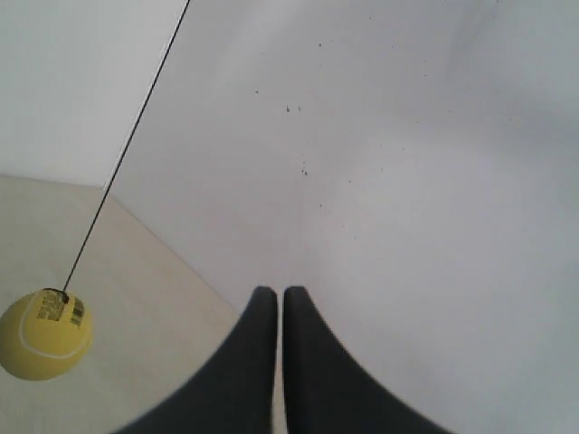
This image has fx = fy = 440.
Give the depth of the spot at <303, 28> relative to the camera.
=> Approx. 34.0 inches
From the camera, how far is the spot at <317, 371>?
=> Approx. 3.0 inches
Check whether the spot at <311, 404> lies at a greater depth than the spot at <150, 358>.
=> No
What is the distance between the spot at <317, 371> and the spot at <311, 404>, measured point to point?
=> Approx. 0.4 inches
